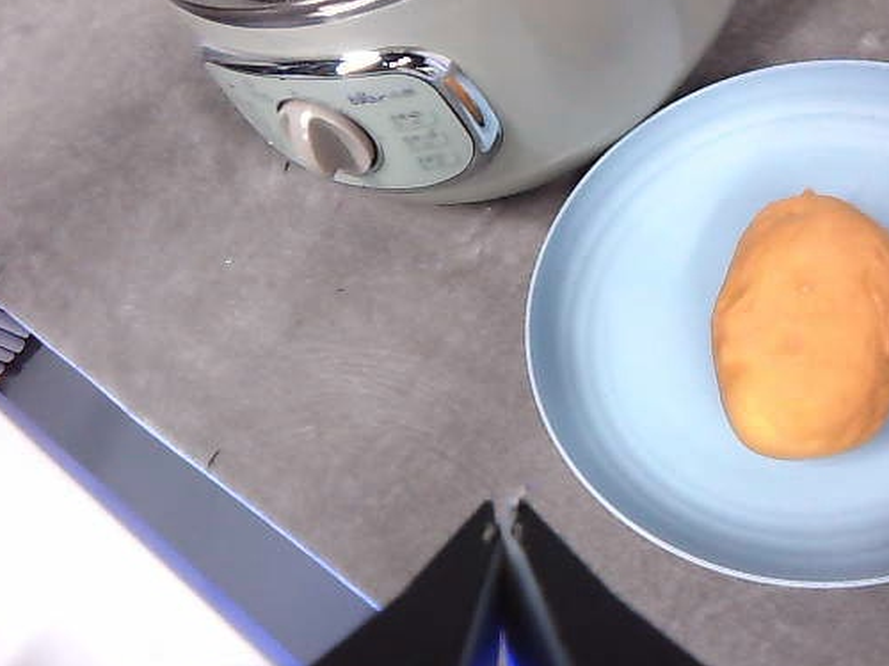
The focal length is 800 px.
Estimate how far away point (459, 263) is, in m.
0.372
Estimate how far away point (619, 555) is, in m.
0.303
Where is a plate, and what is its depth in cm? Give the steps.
Pixel: (633, 352)
Opposite edges: (792, 64), (792, 585)
Span in pixels = 585 - 64 = 521 px
True span ≈ 19.9 cm
Depth = focal length * true span / span in pixels = 800 * 19.9 / 521 = 30.6 cm
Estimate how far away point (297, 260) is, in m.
0.407
